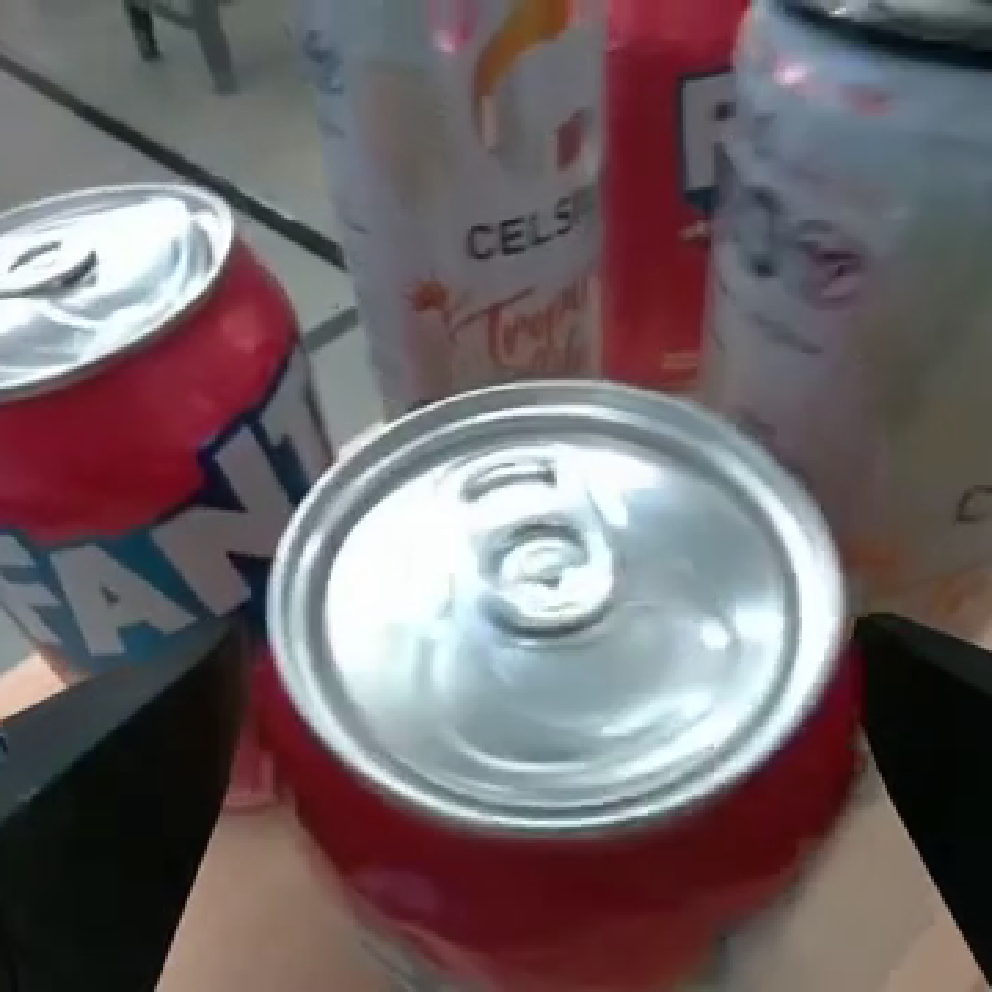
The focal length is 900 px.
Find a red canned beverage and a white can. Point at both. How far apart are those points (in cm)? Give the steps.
Red canned beverage: at (89, 359), depth ≈ 11.8 cm
White can: at (456, 81), depth ≈ 14.8 cm
Offset in the image plane ≈ 7.0 cm
Depth offset = 14.8 - 11.8 = 3.0 cm
Distance = sqrt(offset in the image plane^2 + depth offset^2) = sqrt(7.0^2 + 3.0^2) = 7.6 cm
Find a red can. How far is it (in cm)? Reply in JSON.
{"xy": [670, 50], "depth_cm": 20.6}
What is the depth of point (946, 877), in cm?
8.9
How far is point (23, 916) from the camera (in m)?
0.063
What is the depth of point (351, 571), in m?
0.096
